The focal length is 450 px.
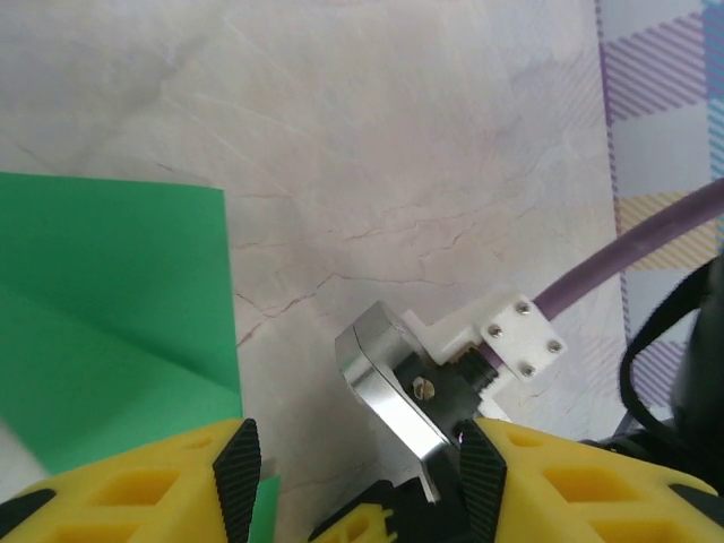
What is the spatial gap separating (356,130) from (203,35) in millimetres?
73

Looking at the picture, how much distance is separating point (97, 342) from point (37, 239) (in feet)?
0.101

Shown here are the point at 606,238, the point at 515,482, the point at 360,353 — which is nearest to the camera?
the point at 515,482

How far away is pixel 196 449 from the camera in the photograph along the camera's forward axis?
0.247 ft

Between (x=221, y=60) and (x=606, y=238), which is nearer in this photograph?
(x=221, y=60)

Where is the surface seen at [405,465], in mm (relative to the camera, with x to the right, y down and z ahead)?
(24, 93, 214)

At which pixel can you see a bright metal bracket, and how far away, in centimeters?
(390, 389), 12.5 centimeters

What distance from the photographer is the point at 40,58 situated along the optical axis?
0.113m

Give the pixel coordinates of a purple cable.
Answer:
(632, 256)

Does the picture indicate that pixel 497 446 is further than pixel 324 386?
No

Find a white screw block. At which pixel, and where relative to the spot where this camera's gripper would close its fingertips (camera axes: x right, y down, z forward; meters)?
(523, 338), offset (0.042, -0.018, 0.020)

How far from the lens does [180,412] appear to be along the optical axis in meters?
0.137

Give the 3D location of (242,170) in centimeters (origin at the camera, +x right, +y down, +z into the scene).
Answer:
(-3.9, -3.6, 15.4)

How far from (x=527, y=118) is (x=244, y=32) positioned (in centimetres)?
23.2

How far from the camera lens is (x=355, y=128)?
19.4 cm

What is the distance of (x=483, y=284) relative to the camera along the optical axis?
0.883 feet

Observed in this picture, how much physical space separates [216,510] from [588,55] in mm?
487

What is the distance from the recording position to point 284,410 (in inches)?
6.49

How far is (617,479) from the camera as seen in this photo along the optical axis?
64mm

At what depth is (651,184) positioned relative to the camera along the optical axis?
489 millimetres
